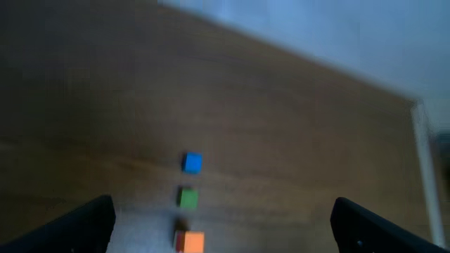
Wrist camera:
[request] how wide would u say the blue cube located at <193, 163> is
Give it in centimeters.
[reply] 3.1 cm
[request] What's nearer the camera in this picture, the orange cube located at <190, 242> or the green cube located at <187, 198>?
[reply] the orange cube
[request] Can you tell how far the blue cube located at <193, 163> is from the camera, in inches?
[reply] 15.7 in
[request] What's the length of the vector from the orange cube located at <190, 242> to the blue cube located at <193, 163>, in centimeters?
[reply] 13.0 cm
